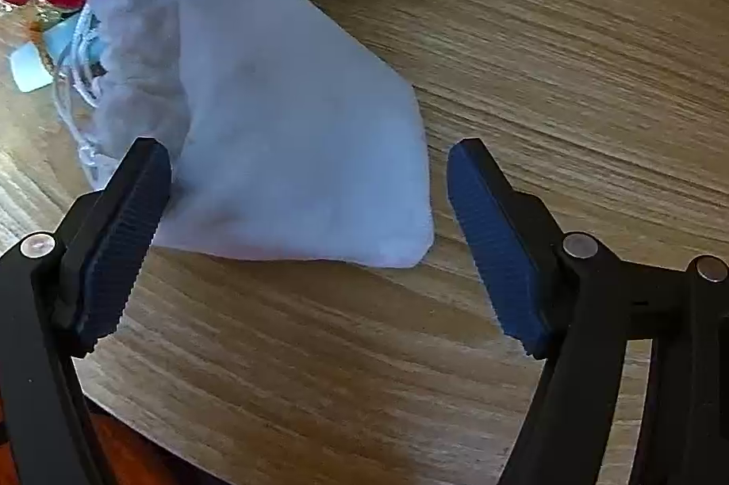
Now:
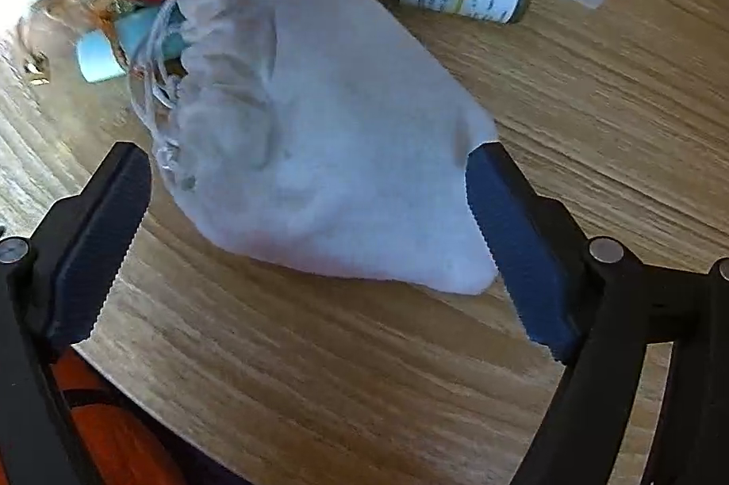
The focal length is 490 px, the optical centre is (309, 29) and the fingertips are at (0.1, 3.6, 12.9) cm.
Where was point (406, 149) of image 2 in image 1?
[327, 127]
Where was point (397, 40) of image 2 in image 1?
[309, 19]
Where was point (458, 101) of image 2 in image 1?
[375, 73]
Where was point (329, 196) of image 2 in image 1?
[250, 181]
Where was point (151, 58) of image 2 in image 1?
[76, 62]
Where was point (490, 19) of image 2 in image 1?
out of view
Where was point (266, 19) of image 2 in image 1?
[172, 12]
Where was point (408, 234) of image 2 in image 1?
[335, 213]
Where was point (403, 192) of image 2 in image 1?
[326, 170]
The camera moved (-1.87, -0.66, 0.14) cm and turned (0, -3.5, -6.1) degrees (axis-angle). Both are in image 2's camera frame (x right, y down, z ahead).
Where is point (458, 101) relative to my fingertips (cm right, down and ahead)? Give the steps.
Match in image 1: (375, 73)
Lens distortion: too large to triangulate
Depth by eye ≈ 13.7 cm
Right of the camera ≈ 4.3 cm
Down from the camera ≈ 2.1 cm
From the fingertips = (right, down, depth) - fingertips = (4.3, 2.1, 13.7) - (0.1, 3.6, 12.9) = (4.2, -1.5, 0.8) cm
If I closed now, would that point be between the fingertips? maybe
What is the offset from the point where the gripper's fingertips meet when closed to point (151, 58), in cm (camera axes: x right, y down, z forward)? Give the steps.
Match in image 1: (76, 62)
Lens distortion: too large to triangulate
Depth by eye ≈ 15.6 cm
Right of the camera ≈ -5.2 cm
Down from the camera ≈ 1.0 cm
From the fingertips = (right, down, depth) - fingertips = (-5.2, 1.0, 15.6) - (0.1, 3.6, 12.9) = (-5.3, -2.6, 2.7) cm
If I closed now, would that point be between the fingertips? no
